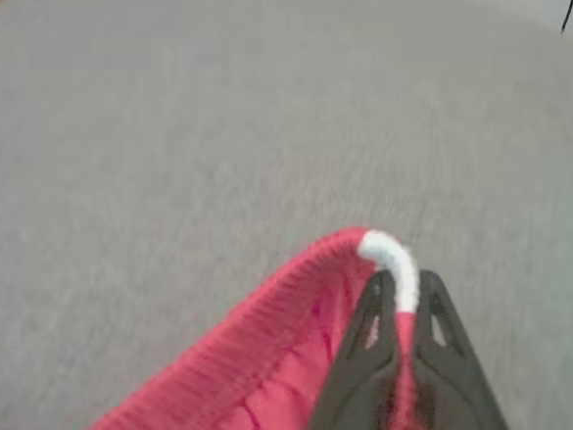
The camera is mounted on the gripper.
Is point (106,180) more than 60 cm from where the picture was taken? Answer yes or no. No
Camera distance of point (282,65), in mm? About 325 mm
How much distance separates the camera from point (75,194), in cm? About 25.1 cm
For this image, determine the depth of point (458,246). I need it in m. About 0.241 m
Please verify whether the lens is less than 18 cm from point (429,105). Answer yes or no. No
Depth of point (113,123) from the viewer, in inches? About 11.1 in
